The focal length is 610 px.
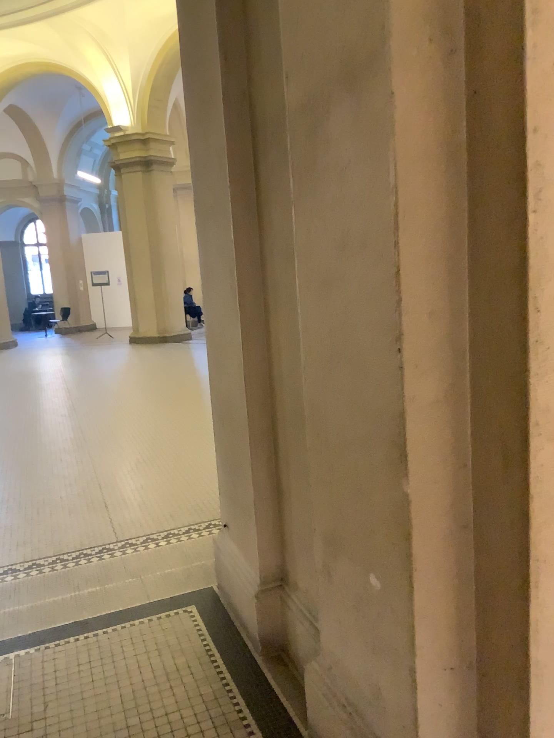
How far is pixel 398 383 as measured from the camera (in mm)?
1354

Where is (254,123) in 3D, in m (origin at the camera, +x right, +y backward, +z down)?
(-0.08, -2.19, -0.85)

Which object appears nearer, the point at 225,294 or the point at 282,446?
the point at 282,446

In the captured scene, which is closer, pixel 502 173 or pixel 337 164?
pixel 502 173

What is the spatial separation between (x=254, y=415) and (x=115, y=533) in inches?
69.0

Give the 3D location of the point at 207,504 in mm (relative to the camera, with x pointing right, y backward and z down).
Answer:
(-448, -4039, 946)

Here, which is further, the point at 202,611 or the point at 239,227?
the point at 202,611

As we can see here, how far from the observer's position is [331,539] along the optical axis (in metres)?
1.77

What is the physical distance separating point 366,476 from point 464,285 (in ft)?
1.69

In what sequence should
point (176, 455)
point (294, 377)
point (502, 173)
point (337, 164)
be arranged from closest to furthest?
1. point (502, 173)
2. point (337, 164)
3. point (294, 377)
4. point (176, 455)

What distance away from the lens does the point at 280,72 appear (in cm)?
178

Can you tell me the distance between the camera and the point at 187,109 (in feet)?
8.30

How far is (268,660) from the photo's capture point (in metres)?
2.40

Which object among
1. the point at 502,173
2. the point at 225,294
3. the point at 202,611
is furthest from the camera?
the point at 202,611

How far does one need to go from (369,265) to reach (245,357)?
1.02 m

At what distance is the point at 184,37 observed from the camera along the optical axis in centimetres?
240

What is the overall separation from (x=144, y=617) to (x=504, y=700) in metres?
1.78

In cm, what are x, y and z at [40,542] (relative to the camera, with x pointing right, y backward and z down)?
(-138, -359, 106)

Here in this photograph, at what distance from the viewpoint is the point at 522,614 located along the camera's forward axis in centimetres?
130

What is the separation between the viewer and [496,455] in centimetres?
130

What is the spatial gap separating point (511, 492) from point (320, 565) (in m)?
0.78

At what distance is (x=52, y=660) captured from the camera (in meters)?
2.47

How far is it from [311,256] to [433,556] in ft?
2.67
